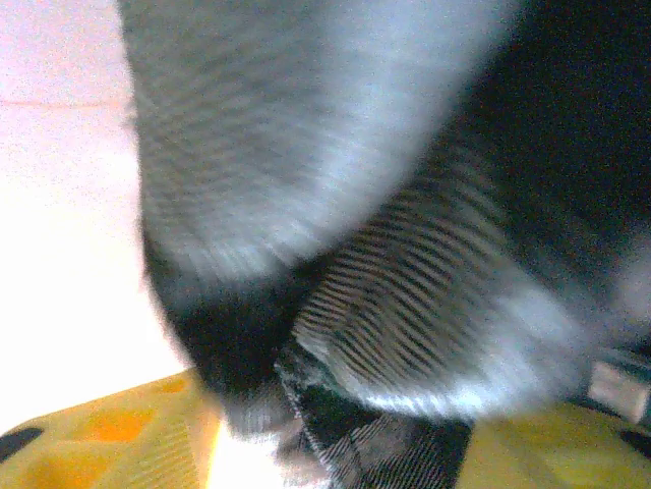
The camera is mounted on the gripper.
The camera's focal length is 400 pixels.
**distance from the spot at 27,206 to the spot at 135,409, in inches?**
The spot at 135,409 lies at a distance from the spot at 27,206 of about 2.2 in.

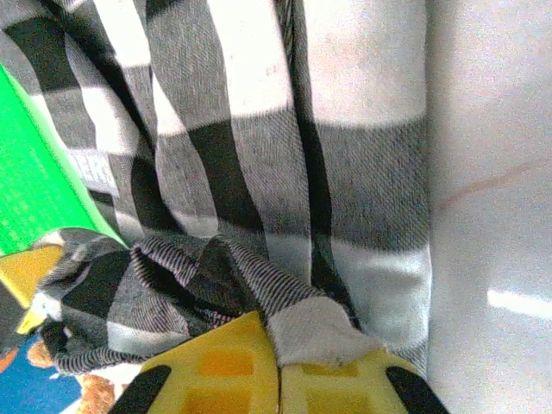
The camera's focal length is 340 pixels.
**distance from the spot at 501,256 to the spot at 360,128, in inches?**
The spot at 360,128 lies at a distance from the spot at 501,256 of about 1.9 in.

